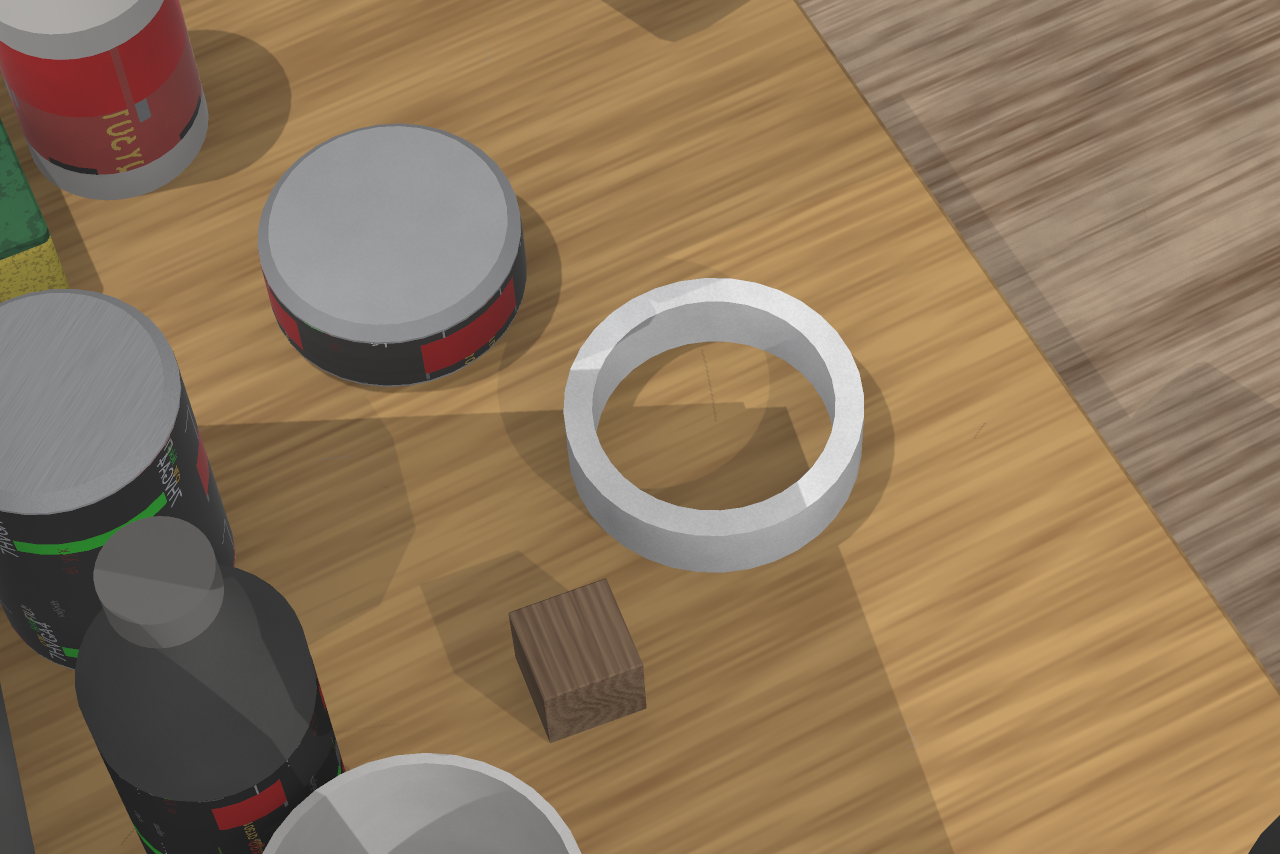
From where the picture was taken, the can at column 393, row 254 is about 94 centimetres away.
The direct distance between the can at column 393, row 254 and the cube at column 578, row 660 works out to 15 centimetres.
From the lens, the cube at column 578, row 660 is about 87 centimetres away.
